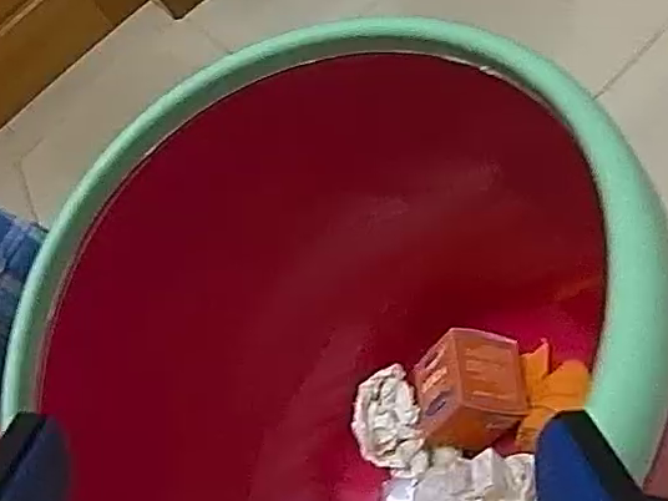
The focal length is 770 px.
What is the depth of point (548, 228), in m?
0.33
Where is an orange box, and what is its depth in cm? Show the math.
Position in the image: (471, 400)
Edges: (418, 398), (524, 381)
Size in pixels = √((524 - 418)² + (398 - 381)²) = 107 px
True size ≈ 5.8 cm
Distance from the camera = focal length × true size / size in pixels = 770 × 5.8 / 107 = 41.7 cm
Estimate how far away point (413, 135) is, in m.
0.30
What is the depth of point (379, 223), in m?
0.36
